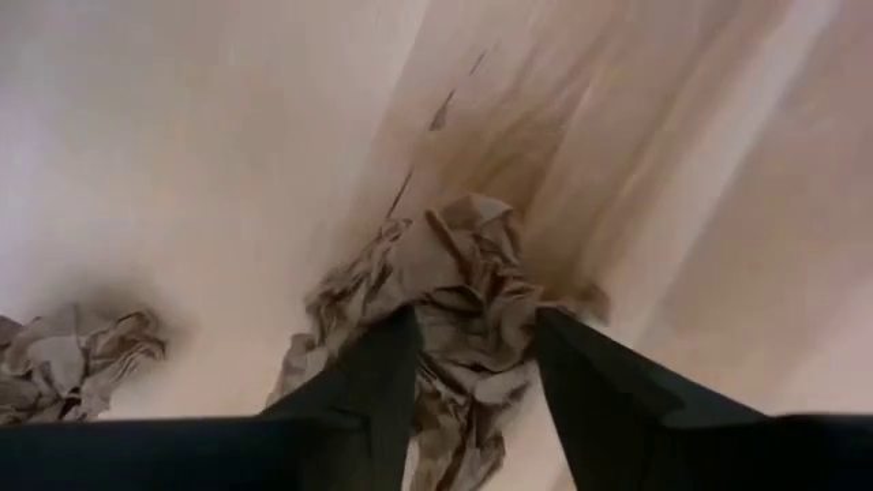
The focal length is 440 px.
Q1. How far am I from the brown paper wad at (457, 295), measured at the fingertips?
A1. Close to 0.4 inches.

